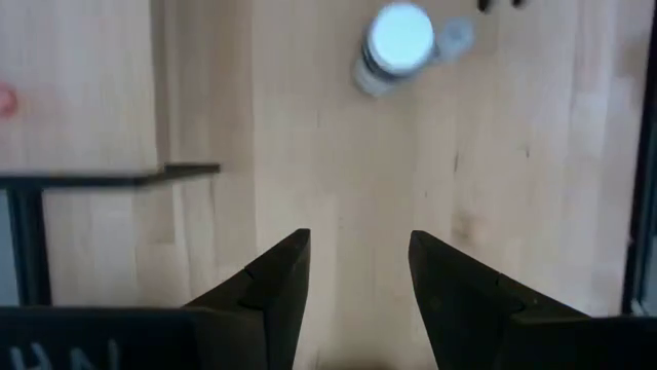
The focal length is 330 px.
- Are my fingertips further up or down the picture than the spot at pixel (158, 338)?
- up
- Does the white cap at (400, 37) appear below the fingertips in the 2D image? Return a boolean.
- false
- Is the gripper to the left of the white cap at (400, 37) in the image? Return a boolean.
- true
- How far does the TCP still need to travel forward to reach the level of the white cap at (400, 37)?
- 7.6 inches
